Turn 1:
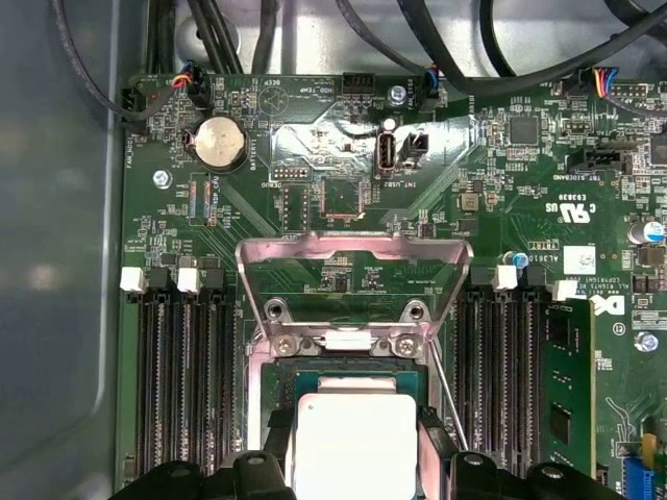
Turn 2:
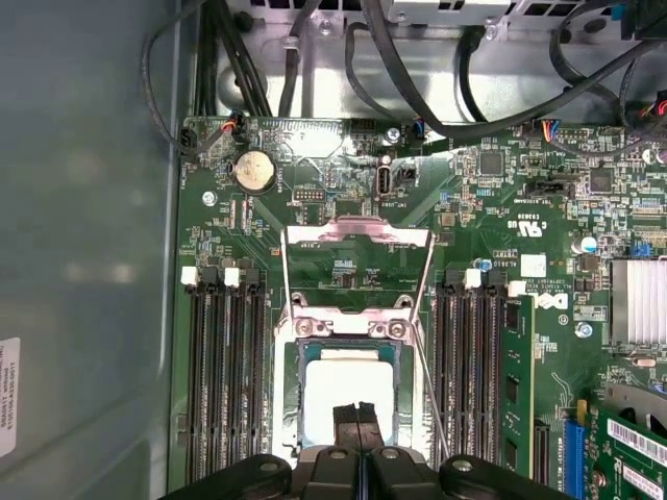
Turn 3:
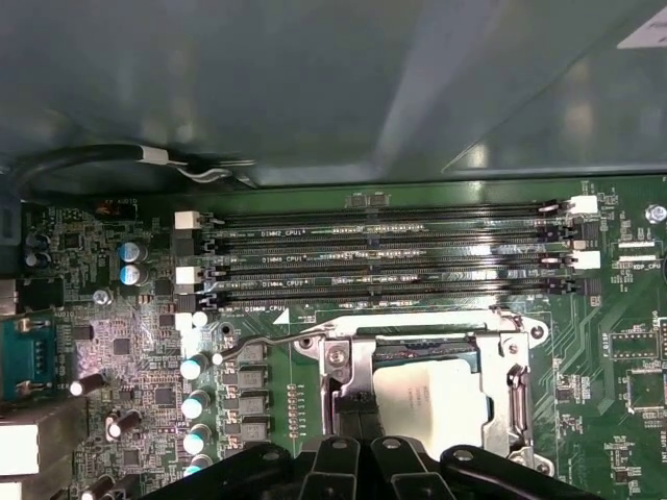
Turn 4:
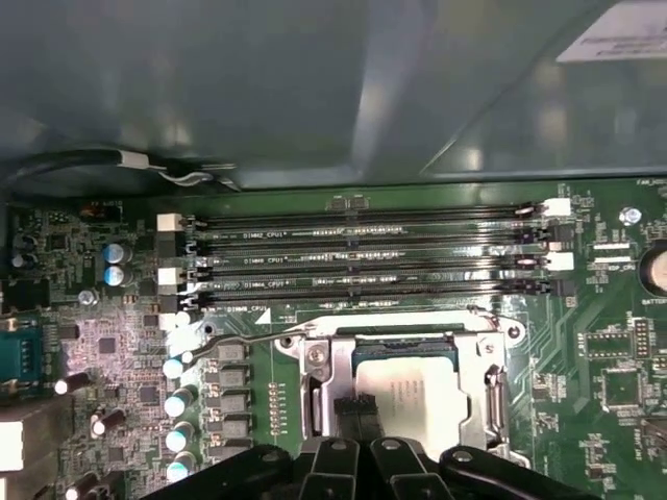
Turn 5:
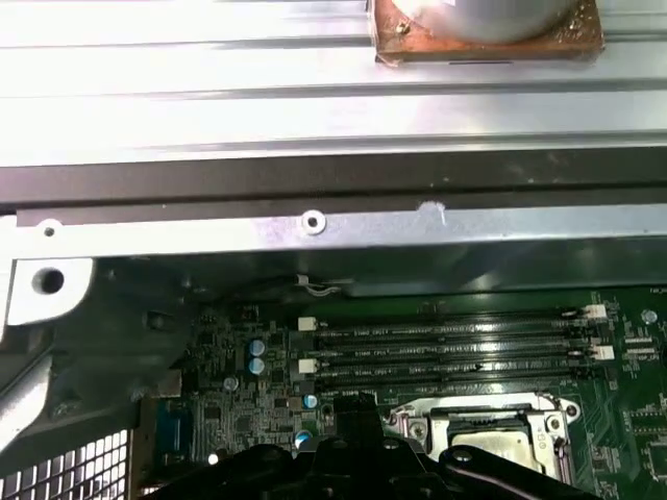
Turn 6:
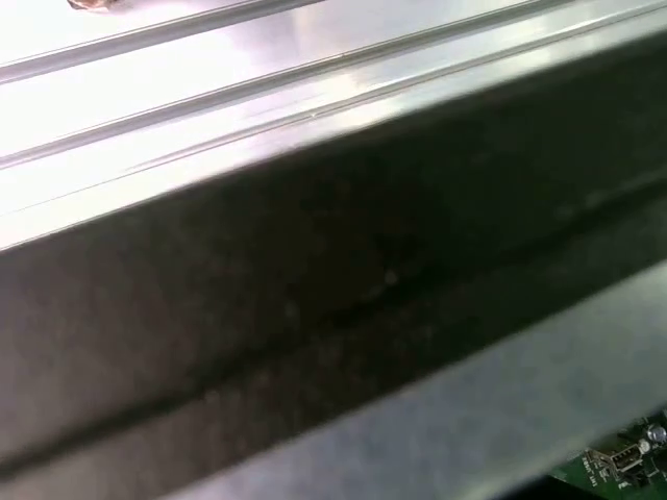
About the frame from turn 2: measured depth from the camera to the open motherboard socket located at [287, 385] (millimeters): 209
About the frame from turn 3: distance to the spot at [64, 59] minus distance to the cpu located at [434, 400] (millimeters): -90
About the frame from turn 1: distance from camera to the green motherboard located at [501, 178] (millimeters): 167
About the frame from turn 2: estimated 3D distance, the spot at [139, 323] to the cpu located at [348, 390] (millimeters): 102
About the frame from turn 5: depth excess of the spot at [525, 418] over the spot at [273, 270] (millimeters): 44
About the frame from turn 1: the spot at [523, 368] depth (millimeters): 160
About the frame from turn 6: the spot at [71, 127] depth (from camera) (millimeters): 182
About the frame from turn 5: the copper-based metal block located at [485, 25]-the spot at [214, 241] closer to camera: spot at [214, 241]
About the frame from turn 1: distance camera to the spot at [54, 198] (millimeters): 129
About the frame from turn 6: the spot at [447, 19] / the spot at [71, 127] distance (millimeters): 191
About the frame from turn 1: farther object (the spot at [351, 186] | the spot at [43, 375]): spot at [351, 186]
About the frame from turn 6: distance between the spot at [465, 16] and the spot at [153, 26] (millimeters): 156
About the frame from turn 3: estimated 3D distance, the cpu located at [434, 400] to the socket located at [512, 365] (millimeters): 34
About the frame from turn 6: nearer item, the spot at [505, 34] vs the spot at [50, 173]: spot at [50, 173]
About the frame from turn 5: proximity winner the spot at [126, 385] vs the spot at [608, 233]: spot at [608, 233]
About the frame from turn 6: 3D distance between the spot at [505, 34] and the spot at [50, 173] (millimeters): 232
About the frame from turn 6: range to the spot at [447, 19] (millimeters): 213
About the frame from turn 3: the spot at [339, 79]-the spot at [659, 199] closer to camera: spot at [339, 79]
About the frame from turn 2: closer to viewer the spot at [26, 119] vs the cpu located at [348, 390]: spot at [26, 119]
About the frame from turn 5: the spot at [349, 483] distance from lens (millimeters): 94
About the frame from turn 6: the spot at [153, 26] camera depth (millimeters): 192
